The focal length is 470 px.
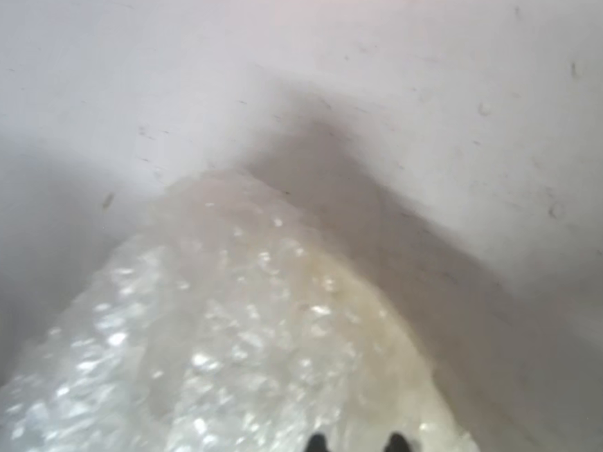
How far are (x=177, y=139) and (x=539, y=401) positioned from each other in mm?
140

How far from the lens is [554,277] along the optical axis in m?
0.111

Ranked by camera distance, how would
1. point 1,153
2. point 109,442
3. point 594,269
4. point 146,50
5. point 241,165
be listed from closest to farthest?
1. point 594,269
2. point 109,442
3. point 241,165
4. point 146,50
5. point 1,153

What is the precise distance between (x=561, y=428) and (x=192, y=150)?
0.138 metres

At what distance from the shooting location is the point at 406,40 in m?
0.127

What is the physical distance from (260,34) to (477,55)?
72 mm

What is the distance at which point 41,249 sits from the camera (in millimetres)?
219

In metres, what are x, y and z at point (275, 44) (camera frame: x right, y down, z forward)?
(-0.008, -0.055, 0.150)

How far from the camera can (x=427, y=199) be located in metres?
0.126

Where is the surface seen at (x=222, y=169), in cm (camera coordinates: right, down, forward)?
(-2.6, -1.9, 16.3)

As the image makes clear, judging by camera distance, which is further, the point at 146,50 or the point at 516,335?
the point at 146,50

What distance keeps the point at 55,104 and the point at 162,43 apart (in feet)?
0.221

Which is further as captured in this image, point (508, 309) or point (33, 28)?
point (33, 28)

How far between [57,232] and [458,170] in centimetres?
17.3

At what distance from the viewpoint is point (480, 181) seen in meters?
0.118

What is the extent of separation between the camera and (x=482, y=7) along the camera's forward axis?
0.380ft

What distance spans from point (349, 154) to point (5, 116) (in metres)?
0.185

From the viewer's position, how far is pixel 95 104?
19.9 centimetres

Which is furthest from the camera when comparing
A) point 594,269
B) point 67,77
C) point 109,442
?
point 67,77

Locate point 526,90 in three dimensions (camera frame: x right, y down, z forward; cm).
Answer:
(5.8, -3.2, 11.1)

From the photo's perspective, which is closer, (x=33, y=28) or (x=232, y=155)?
(x=232, y=155)

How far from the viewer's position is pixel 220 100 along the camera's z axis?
0.163 metres

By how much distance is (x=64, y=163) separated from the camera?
210 millimetres
